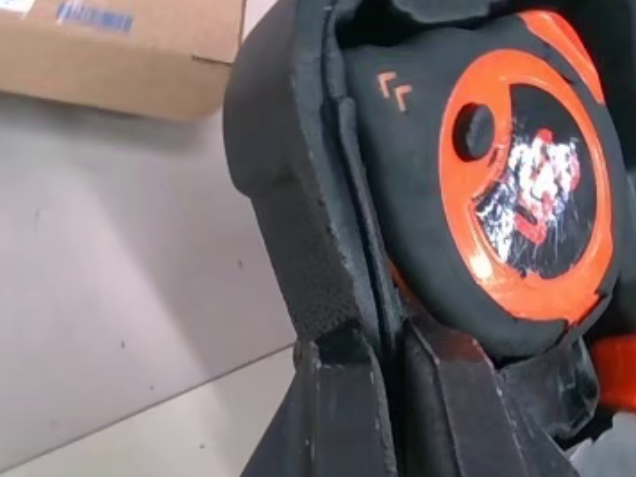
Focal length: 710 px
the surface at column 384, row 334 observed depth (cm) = 9.5
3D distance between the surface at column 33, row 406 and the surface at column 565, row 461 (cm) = 13.8
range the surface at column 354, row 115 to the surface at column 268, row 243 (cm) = 2.8
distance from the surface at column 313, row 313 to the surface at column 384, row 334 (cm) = 1.6
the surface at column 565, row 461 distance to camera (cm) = 6.8
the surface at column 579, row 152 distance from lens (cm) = 12.9
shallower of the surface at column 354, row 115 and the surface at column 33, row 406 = surface at column 354, row 115
